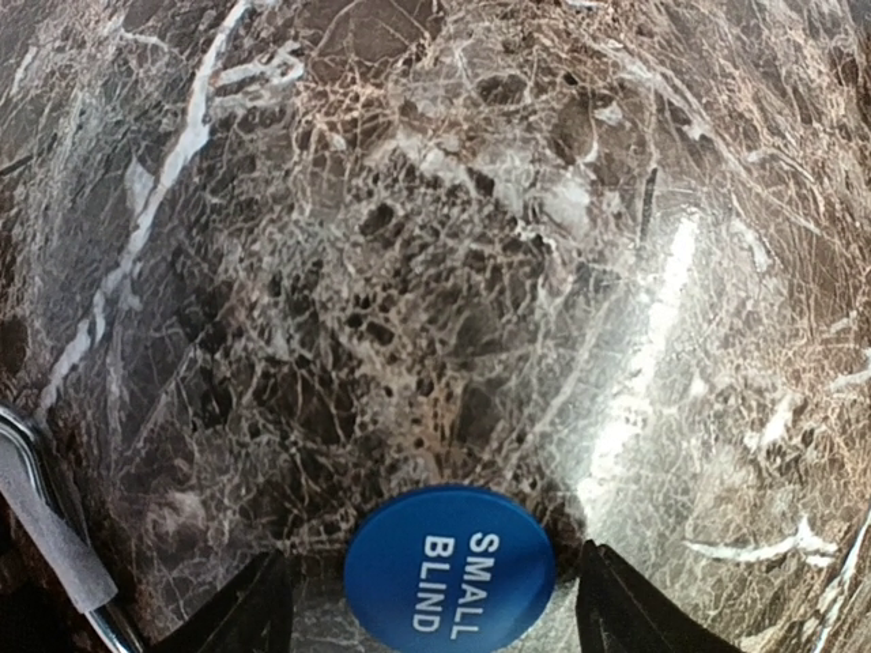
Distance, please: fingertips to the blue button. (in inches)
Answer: 0.2 in
